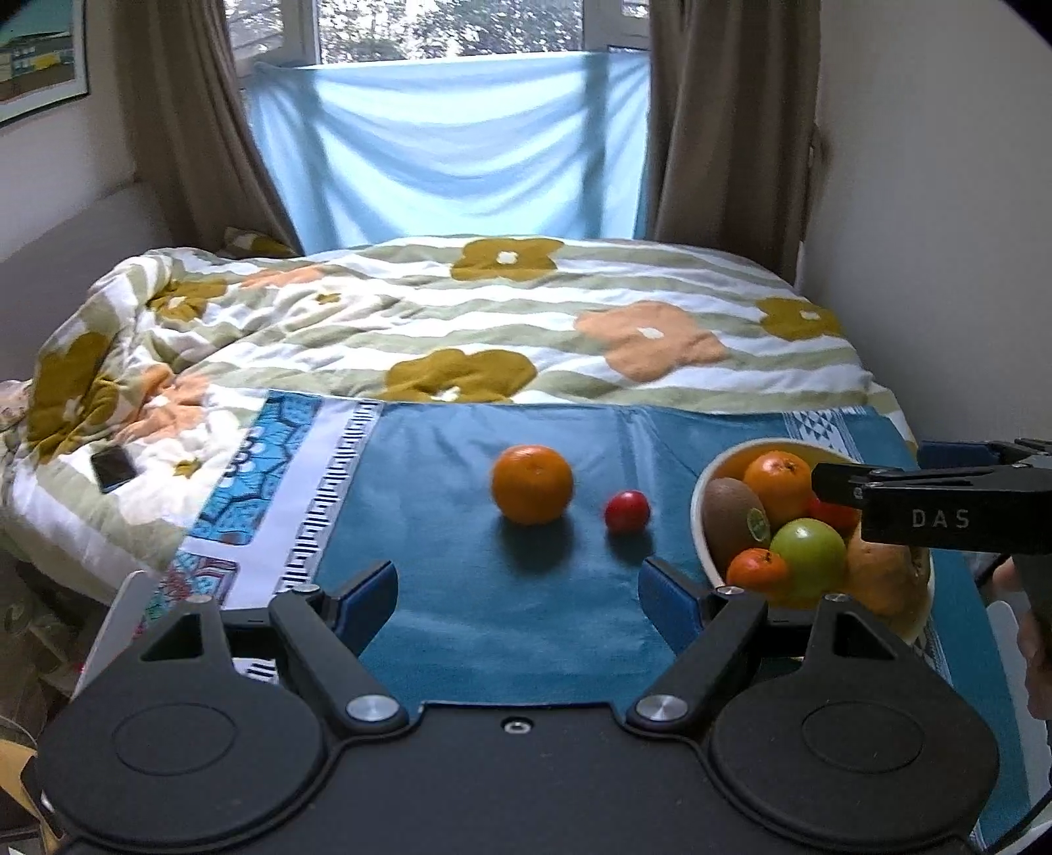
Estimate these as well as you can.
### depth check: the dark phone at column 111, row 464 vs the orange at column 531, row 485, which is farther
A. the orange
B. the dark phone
B

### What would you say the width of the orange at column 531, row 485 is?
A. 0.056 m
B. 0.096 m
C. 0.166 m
A

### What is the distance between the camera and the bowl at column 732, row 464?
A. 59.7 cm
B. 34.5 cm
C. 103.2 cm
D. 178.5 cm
B

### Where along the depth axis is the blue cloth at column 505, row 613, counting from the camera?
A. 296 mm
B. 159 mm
A

